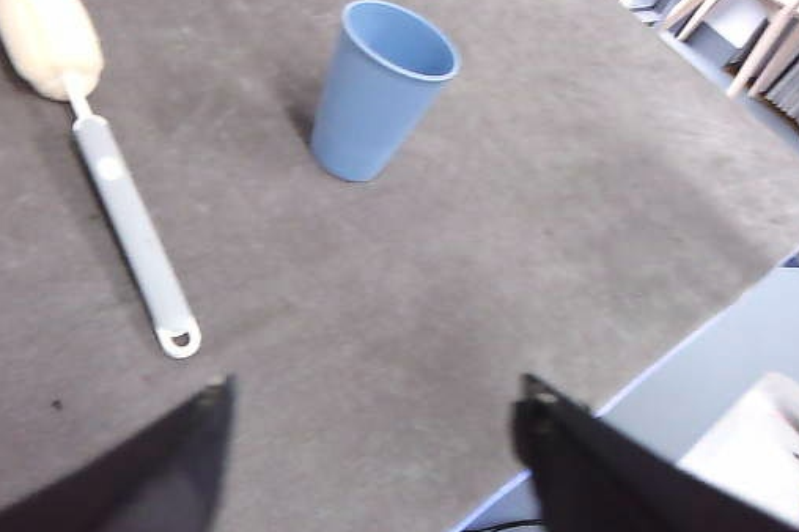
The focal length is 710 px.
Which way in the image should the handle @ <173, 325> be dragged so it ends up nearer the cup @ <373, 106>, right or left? Right.
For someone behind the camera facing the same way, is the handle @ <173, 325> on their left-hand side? Yes.
